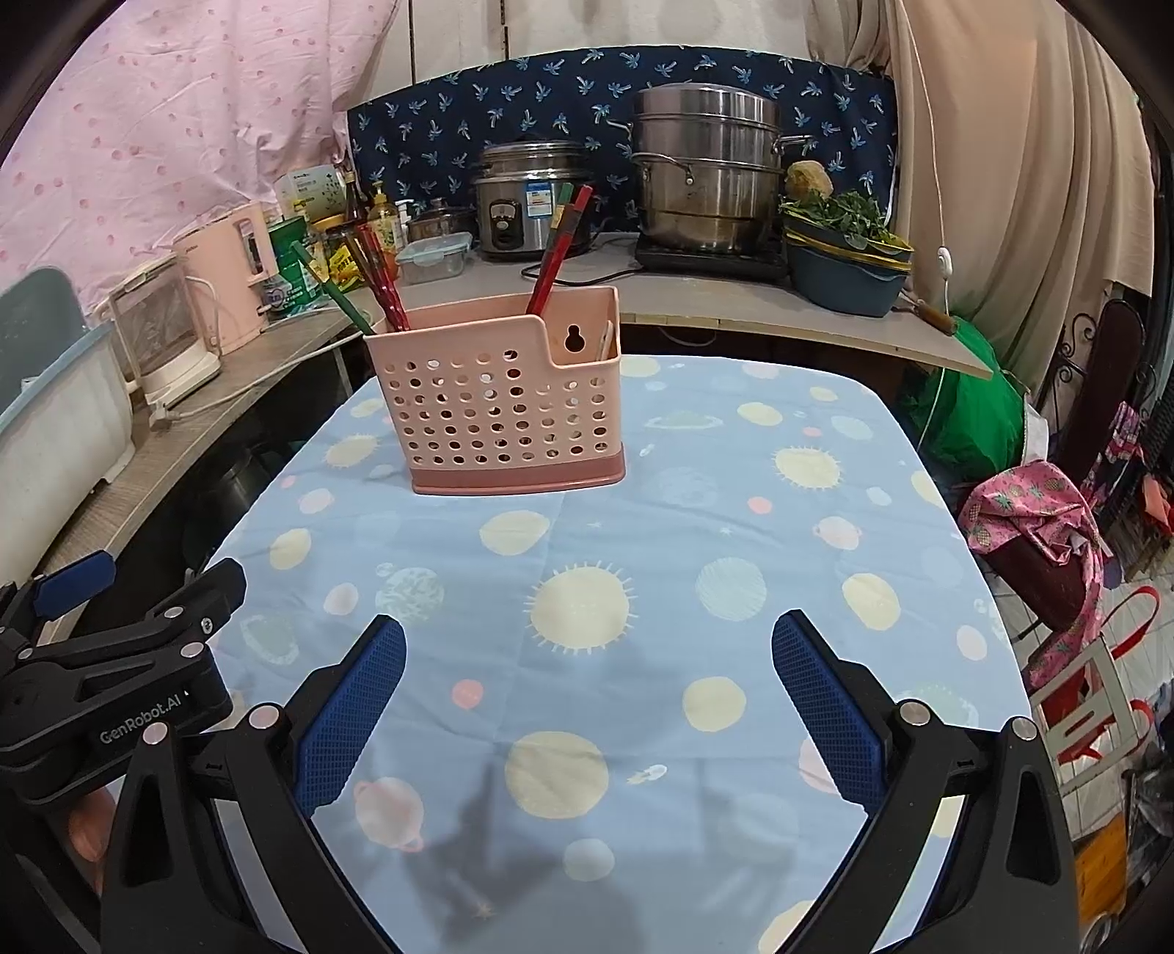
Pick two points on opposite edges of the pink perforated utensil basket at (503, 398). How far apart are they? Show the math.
True span ≈ 16.1 cm
Opposite edges: (488, 297), (513, 493)
Apparent span = √((513 − 488)² + (493 − 297)²) = 198 px
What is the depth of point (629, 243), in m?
0.97
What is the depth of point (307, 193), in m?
0.82
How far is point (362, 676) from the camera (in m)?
0.08
